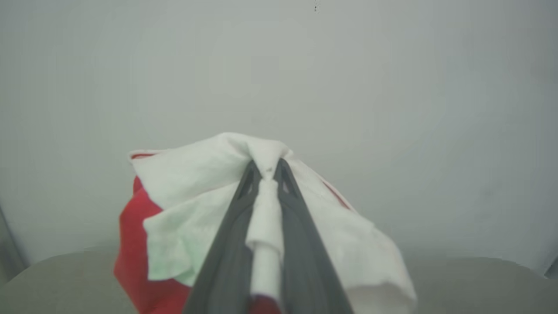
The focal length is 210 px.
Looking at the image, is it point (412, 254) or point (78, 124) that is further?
point (412, 254)

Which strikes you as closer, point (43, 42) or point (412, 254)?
point (43, 42)

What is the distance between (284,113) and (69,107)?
480mm

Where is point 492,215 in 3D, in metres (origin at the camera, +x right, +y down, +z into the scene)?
(0.678, 0.205, 0.642)

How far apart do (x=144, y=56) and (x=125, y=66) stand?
48 mm

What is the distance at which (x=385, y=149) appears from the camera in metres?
0.545

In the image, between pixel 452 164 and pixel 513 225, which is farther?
pixel 513 225

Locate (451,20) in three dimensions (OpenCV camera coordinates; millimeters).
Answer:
(409, -308, 480)

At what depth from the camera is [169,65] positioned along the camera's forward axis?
449 mm

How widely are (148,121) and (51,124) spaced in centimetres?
22.5

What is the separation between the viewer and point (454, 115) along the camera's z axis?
0.538 m

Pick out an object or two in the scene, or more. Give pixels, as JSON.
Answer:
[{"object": "garment", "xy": [183, 218]}]

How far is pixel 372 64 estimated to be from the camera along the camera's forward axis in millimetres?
488

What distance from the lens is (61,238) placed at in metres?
0.551

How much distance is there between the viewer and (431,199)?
0.603 metres

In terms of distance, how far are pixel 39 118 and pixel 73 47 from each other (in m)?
0.186

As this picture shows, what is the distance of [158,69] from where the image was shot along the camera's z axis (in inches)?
17.68

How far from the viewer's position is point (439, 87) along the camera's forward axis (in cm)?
51.8
